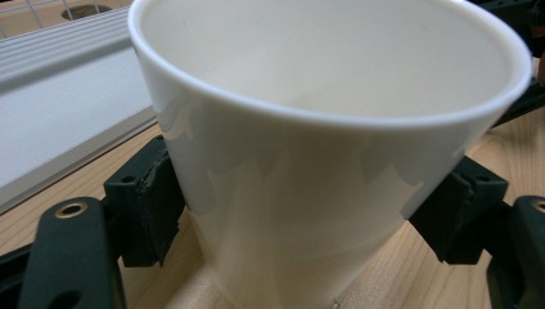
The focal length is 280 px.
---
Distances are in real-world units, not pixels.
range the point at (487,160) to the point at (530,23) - 4.6 inches
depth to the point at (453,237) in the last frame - 2.9 inches
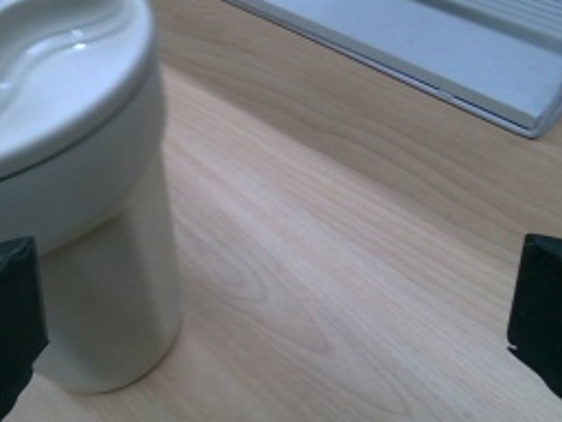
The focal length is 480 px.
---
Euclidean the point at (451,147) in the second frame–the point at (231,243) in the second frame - 5.7 inches
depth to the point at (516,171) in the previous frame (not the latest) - 6.8 inches
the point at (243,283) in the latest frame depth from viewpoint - 8.9 inches
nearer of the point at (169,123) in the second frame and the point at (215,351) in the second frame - the point at (215,351) in the second frame
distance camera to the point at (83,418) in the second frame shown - 7.3 inches
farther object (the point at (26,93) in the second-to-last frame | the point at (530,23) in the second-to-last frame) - the point at (530,23) in the second-to-last frame
